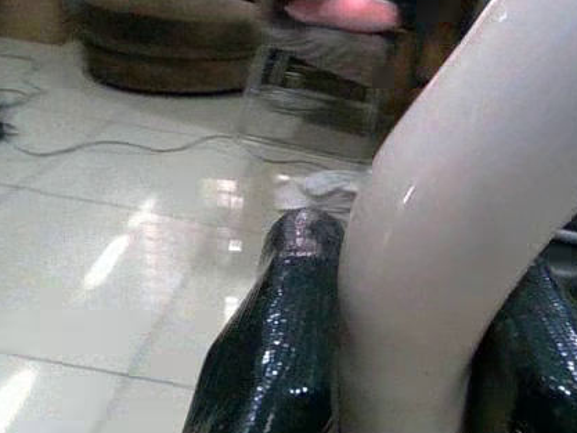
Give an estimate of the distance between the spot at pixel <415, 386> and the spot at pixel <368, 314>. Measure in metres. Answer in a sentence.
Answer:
The real-world distance between the spot at pixel <415, 386> and the spot at pixel <368, 314> is approximately 0.012 m.
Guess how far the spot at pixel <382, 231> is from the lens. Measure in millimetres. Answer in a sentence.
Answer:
In this image, the depth of the spot at pixel <382, 231> is roughly 66 mm.
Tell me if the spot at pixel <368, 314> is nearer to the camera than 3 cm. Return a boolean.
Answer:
false
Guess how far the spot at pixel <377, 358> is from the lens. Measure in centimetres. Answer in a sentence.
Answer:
In this image, the depth of the spot at pixel <377, 358> is roughly 7.1 cm.
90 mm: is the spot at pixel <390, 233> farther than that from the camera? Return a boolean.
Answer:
false
